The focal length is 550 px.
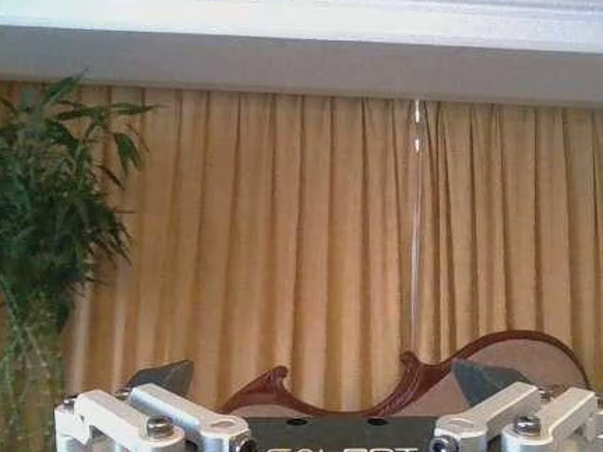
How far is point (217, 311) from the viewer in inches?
112.59

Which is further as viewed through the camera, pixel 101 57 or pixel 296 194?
pixel 296 194

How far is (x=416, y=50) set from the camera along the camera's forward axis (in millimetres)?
2388

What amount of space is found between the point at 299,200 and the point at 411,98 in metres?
0.83

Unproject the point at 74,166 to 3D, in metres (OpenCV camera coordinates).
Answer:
(-0.973, -0.254, 2.349)

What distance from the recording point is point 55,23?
7.382 ft

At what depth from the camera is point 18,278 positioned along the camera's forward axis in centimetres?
213.1

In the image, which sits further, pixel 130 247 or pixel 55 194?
pixel 130 247

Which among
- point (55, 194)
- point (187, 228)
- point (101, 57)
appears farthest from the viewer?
point (187, 228)

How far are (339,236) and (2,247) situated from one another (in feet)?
5.28

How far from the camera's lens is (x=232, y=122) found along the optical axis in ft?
9.97

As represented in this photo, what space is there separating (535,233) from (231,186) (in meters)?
1.70

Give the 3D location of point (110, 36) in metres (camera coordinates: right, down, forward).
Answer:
(-0.805, -0.798, 2.327)

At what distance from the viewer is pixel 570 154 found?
123.35 inches

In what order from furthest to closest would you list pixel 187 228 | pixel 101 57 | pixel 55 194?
pixel 187 228
pixel 101 57
pixel 55 194

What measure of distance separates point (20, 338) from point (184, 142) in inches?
52.60

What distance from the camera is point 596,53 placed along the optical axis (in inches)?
92.75

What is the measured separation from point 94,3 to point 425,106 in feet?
5.86

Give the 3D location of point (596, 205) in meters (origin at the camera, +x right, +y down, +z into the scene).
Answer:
(1.658, -0.113, 3.091)

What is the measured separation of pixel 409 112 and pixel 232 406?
185.2cm

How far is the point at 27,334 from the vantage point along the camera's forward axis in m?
2.13

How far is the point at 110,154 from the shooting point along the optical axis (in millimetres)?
2964

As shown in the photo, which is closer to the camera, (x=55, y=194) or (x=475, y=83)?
(x=55, y=194)
